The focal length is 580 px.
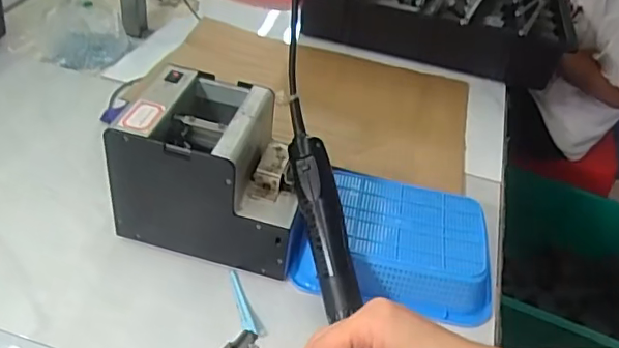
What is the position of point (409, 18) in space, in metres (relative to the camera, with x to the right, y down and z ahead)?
(0.158, -0.246, 0.920)

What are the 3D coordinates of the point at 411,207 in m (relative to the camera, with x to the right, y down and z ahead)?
(0.109, 0.036, 0.623)

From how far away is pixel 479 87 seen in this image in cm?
95.3

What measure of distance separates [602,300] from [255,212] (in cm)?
99.6

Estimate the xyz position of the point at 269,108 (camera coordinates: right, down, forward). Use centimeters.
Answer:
(-4.0, -6.6, 58.5)

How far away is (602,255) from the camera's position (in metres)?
1.249

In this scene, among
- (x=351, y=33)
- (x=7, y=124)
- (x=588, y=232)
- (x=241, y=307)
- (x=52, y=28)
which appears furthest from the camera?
(x=588, y=232)

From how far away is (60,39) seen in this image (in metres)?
0.883

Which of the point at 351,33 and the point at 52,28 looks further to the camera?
the point at 351,33

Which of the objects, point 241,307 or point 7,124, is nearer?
point 241,307

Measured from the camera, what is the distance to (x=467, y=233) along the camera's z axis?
601 millimetres

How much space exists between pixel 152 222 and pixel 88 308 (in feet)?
0.329

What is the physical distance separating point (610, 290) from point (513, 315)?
1.300 ft

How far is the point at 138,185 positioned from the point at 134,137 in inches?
2.41

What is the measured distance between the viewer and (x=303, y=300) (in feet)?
1.895

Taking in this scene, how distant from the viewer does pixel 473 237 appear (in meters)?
0.597

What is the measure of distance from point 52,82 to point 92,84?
5.5 cm

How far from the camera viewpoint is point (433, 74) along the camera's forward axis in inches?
38.08

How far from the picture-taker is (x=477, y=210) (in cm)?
62.6

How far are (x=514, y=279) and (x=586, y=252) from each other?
161 mm

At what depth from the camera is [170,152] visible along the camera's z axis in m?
0.522

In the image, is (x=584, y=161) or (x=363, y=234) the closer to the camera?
(x=363, y=234)

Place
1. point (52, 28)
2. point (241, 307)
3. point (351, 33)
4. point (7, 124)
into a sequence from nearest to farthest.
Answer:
1. point (241, 307)
2. point (7, 124)
3. point (52, 28)
4. point (351, 33)
